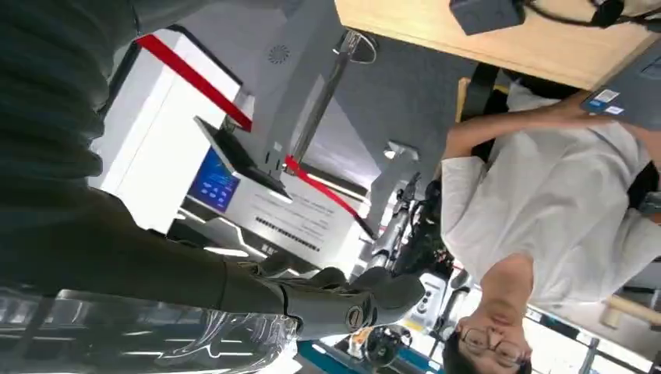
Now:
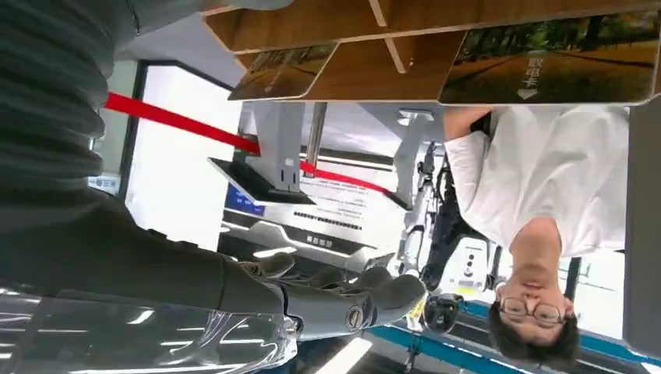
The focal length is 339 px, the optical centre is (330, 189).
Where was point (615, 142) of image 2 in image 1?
[605, 197]
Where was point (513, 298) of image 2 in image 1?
[477, 329]
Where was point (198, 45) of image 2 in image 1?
[212, 19]
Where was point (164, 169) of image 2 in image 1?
[139, 132]
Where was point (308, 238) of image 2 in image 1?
[263, 247]
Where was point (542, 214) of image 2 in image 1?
[522, 251]
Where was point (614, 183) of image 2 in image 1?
[596, 236]
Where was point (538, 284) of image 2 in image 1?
[505, 320]
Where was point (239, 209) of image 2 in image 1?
[202, 200]
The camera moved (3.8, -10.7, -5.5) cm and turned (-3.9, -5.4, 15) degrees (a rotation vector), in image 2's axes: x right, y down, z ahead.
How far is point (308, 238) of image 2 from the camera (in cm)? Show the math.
Match in image 1: (263, 247)
Lens distortion: small
Corrected for the turn = (263, 247) rotated by (3.9, 5.4, -15) degrees = (310, 234)
Parallax in y = 234 - 238 = -4 px, too small to triangulate
Depth by eye ≈ 801.2 cm
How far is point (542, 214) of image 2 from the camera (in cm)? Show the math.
Match in image 1: (522, 251)
Lens distortion: small
Corrected for the turn = (522, 251) rotated by (3.9, 5.4, -15) degrees = (573, 172)
Parallax in y = 172 - 214 = -42 px
Pixels from centre = 172 - 189 = -17 px
Depth = (focal length * move down - pixels from centre * move ahead) / parallax = (339 * (-10.7) - (-17) * (-5.5)) / (-42) = (-3627.3 - 93.5) / (-42) = -3720.8 / (-42) = 88.6 cm
